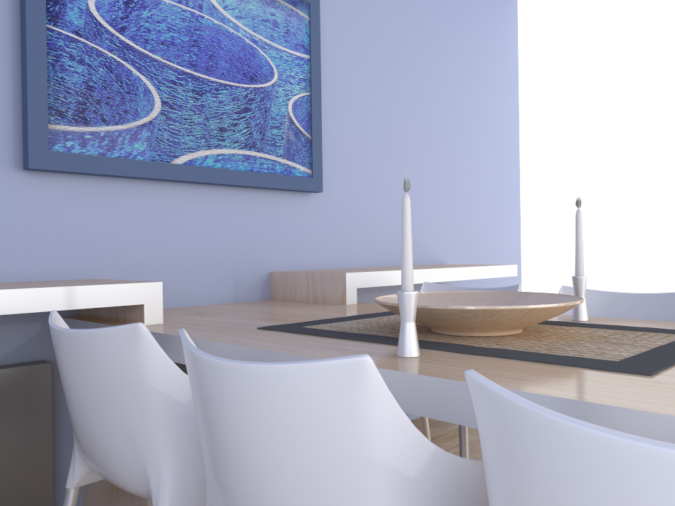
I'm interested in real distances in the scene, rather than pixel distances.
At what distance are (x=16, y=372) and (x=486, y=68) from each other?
3.19 m

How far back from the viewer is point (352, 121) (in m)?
3.05

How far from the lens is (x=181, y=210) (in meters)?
2.37

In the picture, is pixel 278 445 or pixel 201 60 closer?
pixel 278 445

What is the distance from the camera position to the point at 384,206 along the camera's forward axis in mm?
3210

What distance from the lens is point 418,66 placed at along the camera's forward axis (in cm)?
342

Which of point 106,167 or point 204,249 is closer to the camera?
point 106,167

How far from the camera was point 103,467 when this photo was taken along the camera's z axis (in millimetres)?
1292

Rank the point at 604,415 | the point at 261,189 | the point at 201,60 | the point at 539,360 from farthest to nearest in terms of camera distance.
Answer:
the point at 261,189
the point at 201,60
the point at 539,360
the point at 604,415

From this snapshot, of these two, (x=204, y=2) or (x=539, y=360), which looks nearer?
(x=539, y=360)

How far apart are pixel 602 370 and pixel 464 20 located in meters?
3.21

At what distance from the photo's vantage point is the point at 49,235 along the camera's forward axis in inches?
79.9

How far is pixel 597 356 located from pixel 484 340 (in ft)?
0.91

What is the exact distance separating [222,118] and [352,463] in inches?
74.4

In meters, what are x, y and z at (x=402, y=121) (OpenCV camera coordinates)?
(0.35, -0.71, 3.32)

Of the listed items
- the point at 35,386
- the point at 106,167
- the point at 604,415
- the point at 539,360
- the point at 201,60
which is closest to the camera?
the point at 604,415

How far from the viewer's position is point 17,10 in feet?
6.46

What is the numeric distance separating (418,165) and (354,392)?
2.77 m

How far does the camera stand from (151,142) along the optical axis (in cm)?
221

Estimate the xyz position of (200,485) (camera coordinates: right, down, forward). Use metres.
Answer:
(-0.27, 0.46, 1.23)

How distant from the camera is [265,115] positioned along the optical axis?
258cm

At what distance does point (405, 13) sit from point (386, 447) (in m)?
3.02

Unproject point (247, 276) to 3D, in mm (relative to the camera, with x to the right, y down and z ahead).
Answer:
(-378, 98, 2586)
